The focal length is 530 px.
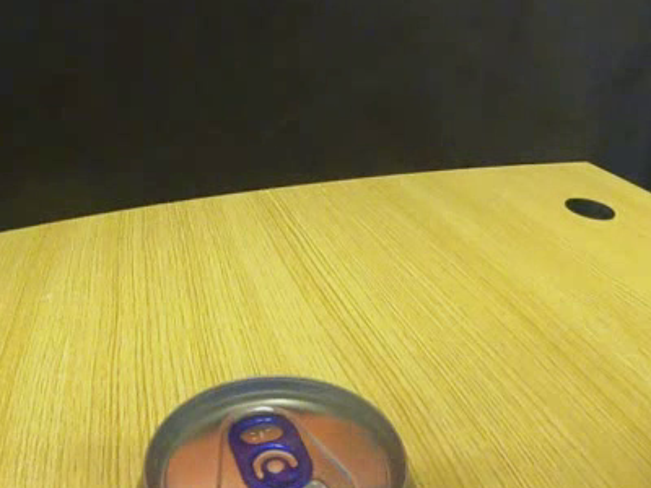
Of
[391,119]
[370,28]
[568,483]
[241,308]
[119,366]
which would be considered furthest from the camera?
[391,119]

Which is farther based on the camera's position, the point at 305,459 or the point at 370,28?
the point at 370,28

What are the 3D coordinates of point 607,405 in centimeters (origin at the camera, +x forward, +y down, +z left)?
(25.4, 9.9, -16.5)

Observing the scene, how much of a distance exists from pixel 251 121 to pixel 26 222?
256 millimetres

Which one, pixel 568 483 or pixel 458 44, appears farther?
pixel 458 44

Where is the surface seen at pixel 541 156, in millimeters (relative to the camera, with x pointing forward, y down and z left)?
(611, -129, -272)

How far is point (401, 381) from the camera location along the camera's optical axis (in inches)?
10.95

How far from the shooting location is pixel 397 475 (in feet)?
0.325

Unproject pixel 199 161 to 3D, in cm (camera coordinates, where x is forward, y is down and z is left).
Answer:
(48.8, -9.2, 12.0)

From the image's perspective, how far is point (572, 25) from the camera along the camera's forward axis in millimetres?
493

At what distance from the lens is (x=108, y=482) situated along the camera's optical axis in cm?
20.5

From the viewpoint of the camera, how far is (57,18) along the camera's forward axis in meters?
0.354

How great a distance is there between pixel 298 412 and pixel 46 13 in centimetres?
41.7

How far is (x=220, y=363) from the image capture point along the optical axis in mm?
290

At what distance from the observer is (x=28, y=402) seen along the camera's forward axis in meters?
0.250

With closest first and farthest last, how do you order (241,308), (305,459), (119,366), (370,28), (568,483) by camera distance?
1. (305,459)
2. (568,483)
3. (119,366)
4. (241,308)
5. (370,28)

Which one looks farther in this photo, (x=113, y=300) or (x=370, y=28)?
(x=370, y=28)

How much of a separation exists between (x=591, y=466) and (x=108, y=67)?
1.553ft

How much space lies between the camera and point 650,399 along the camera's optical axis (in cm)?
25.7

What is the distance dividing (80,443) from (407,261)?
0.276 m

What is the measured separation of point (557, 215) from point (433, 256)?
0.175 metres

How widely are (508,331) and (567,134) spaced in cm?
39.8

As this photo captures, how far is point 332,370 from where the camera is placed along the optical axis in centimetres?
28.6
